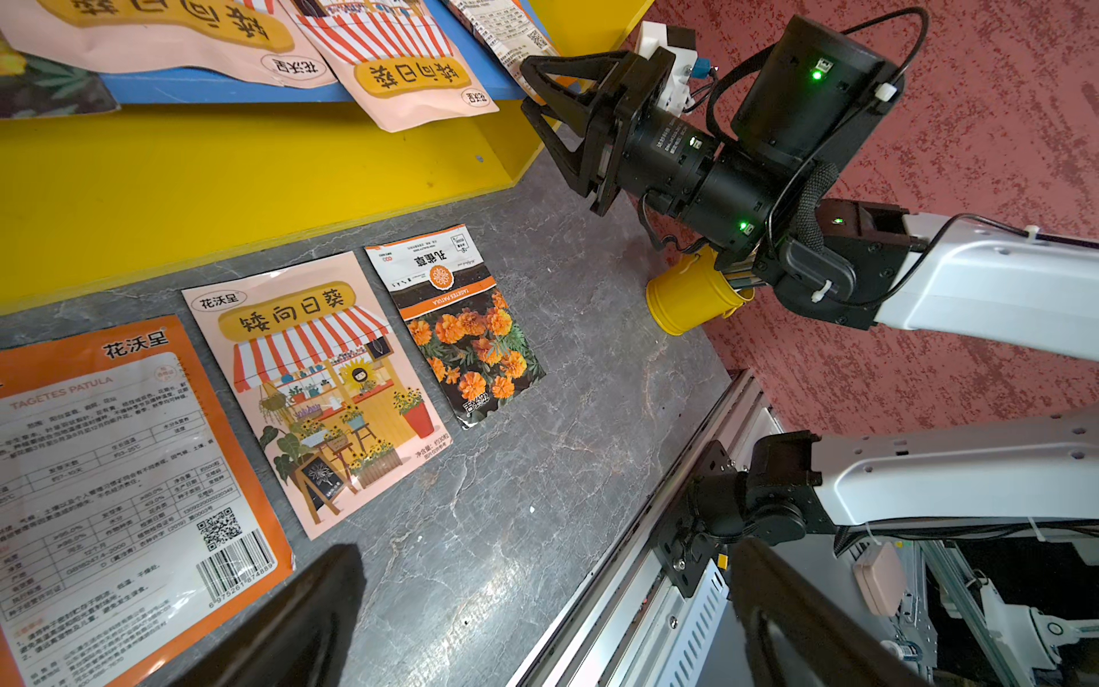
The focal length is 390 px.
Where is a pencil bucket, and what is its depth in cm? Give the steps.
Location: (691, 299)
Opposite edges: (656, 322), (722, 275)
Size in the image = sqrt((722 - 656)**2 + (322 - 275)**2) = 81 px
Physical size ~ 11.1 cm
Depth = focal length * physical size / size in the image = 390 * 11.1 / 81 = 53.4 cm
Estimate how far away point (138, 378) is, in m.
0.223
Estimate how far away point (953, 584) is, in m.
0.892
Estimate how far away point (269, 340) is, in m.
0.271
